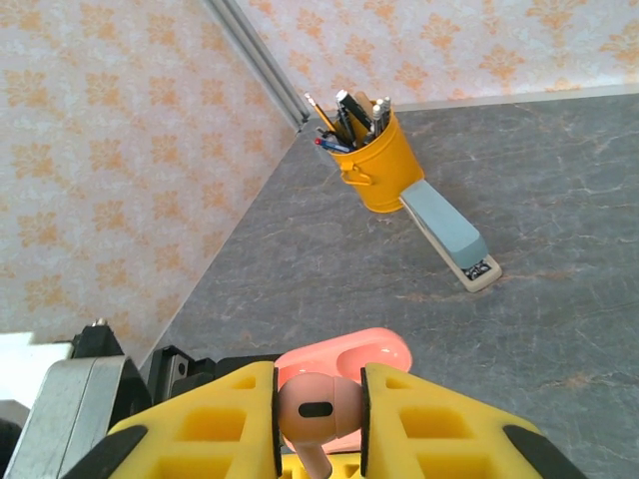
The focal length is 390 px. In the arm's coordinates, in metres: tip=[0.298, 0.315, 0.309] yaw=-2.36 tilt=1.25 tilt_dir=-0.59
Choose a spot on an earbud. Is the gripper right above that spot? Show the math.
Earbud: at (320, 406)
Where the gripper would land: (325, 383)
Gap right in the image ≈ 0.003 m
Gap up in the image ≈ -0.008 m
Image right, in the arm's axes = (cos(yaw), sin(yaw)) = (cos(-2.36), sin(-2.36)) = (-0.710, -0.704)
Image up, in the arm's axes = (-sin(yaw), cos(yaw)) = (0.704, -0.710)
Move = gap right · image right + gap up · image up = 0.003 · (-0.710, -0.704) + (-0.008) · (0.704, -0.710) = (-0.008, 0.004) m
New position = tip + move = (0.298, 0.315) + (-0.008, 0.004) = (0.290, 0.319) m
Length of the move = √((-0.008)² + 0.004²) = 0.009 m
Lined up (within 0.02 m)? 0.009 < 0.02, so yes
